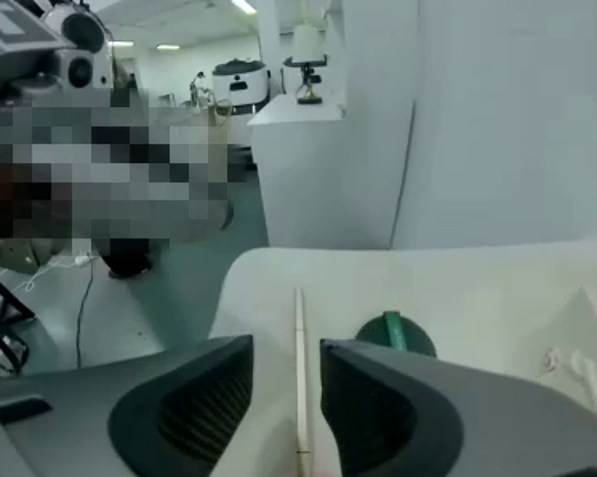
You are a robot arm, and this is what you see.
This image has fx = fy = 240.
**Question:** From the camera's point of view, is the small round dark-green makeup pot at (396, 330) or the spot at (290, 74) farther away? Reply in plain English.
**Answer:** As for the spot at (290, 74) and the small round dark-green makeup pot at (396, 330), the farther away is the spot at (290, 74).

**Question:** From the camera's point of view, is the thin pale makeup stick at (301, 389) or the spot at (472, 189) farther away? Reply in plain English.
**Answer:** As for the spot at (472, 189) and the thin pale makeup stick at (301, 389), the farther away is the spot at (472, 189).

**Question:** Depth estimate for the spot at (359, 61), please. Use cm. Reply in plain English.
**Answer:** Relative to the camera, the spot at (359, 61) sits at a depth of 65.0 centimetres.

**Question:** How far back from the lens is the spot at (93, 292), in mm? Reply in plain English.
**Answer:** From the lens, the spot at (93, 292) is about 1221 millimetres away.

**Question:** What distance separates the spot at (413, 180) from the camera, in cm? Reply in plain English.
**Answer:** From the viewpoint of this photo, the spot at (413, 180) is 81.1 centimetres away.

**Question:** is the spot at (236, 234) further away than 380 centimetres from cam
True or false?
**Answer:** false

